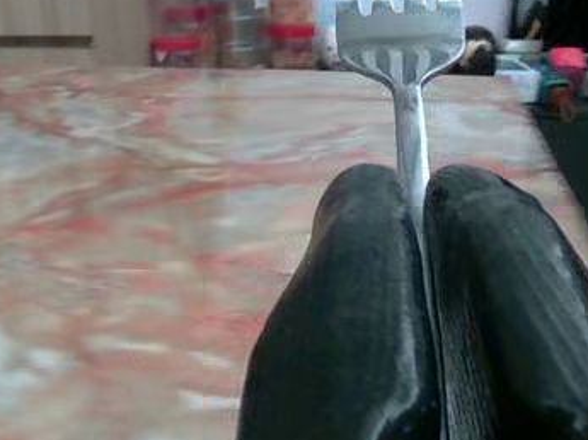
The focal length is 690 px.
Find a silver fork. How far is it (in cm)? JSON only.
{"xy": [397, 46], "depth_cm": 12.3}
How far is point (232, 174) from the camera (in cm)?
56.1
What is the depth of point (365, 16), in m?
0.127
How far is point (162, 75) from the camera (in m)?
0.922
